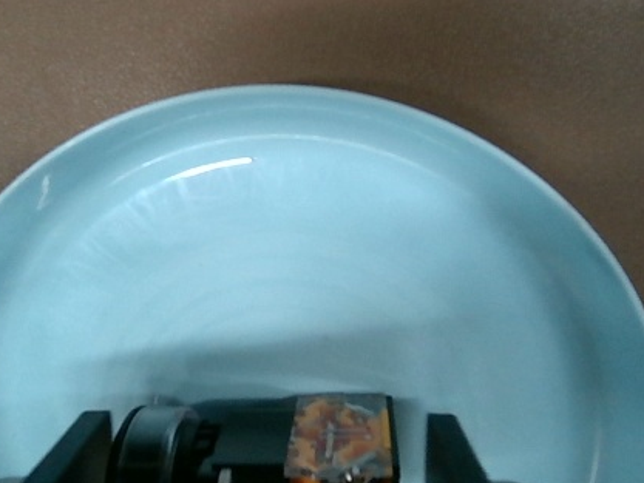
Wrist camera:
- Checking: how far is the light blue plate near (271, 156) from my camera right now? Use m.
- 0.137m
